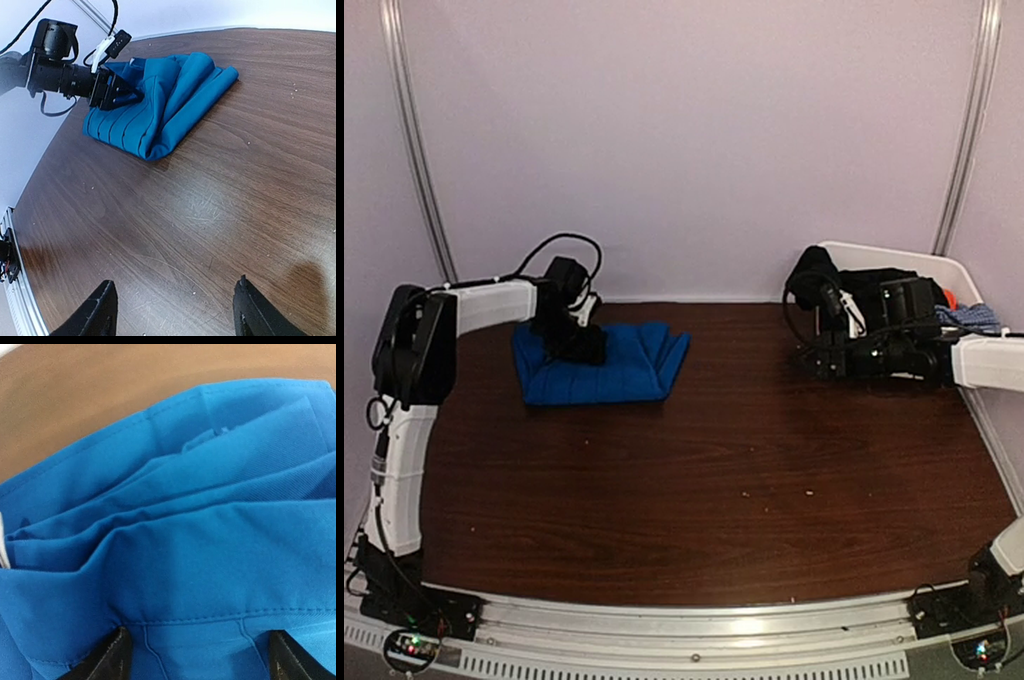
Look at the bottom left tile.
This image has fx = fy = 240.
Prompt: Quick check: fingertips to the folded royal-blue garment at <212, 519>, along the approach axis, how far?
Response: 1.8 centimeters.

